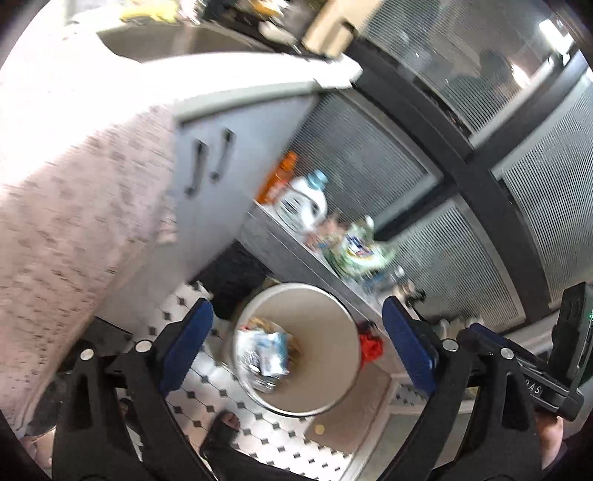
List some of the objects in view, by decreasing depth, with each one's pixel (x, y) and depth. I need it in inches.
red cloth: [371, 346]; 39.0 in
white detergent bottle: [302, 207]; 31.8 in
orange bottle: [279, 178]; 30.6 in
white trash bin: [328, 366]; 17.0 in
gray cabinet: [224, 159]; 15.5 in

